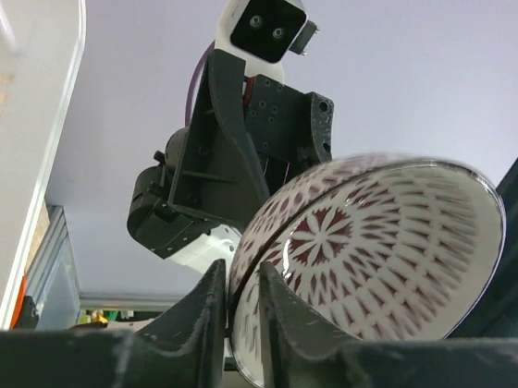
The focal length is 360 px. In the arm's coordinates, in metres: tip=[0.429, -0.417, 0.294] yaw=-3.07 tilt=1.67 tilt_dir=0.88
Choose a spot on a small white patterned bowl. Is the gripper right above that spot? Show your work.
Small white patterned bowl: pixel (388, 241)
Going straight down, the gripper lands at: (243, 267)
Gap right in the image ~ -0.018 m, after correcting for the viewing angle (in raw pixels, the point is right of the landing spot)
Gap up in the image ~ -0.007 m, after correcting for the viewing angle (in raw pixels, the point is above the landing spot)
Image right, in the arm's axes = (cos(yaw), sin(yaw)) = (cos(-3.07), sin(-3.07)) = (-0.997, -0.072)
Image up, in the arm's axes = (-sin(yaw), cos(yaw)) = (0.072, -0.997)
Move = gap right * image right + gap up * image up = -0.018 * (-0.997, -0.072) + (-0.007) * (0.072, -0.997) = (0.017, 0.008) m
Goal = tip + move = (0.429, -0.417) + (0.017, 0.008) = (0.446, -0.409) m
Distance to move = sqrt(0.017**2 + 0.008**2) = 0.019 m
Lined up (within 0.02 m)? 0.019 < 0.02, so yes
